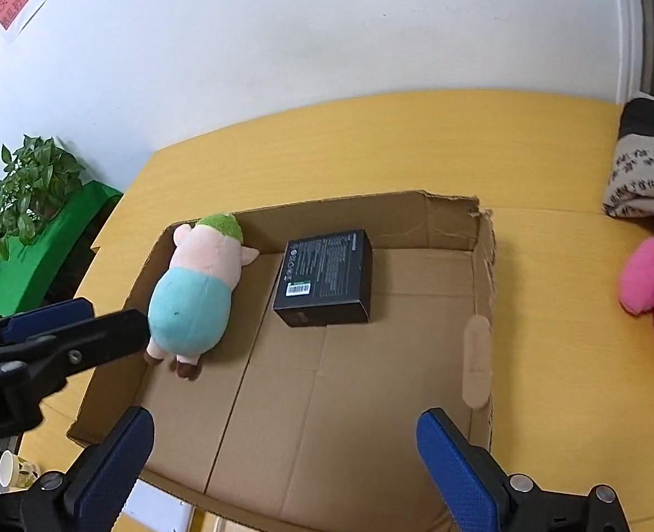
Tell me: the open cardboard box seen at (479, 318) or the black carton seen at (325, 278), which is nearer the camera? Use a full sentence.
Of the open cardboard box seen at (479, 318) and the black carton seen at (325, 278), the one in front from the camera's view is the open cardboard box.

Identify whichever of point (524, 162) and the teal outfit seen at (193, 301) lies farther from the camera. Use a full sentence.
Checking point (524, 162) against the teal outfit seen at (193, 301), the farther from the camera turns out to be point (524, 162).

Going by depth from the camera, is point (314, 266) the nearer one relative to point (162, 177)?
yes

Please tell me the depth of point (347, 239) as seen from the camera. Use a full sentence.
The z-distance from the camera to point (347, 239) is 397 millimetres.

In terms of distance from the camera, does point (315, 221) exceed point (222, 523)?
yes

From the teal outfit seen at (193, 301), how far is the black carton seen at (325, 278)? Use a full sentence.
The distance separating the teal outfit seen at (193, 301) and the black carton seen at (325, 278) is roughly 149 millimetres.

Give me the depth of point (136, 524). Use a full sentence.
Point (136, 524) sits 290 millimetres from the camera.

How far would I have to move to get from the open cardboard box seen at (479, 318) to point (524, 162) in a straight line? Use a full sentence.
Going straight from the open cardboard box seen at (479, 318) to point (524, 162) covers 357 millimetres.

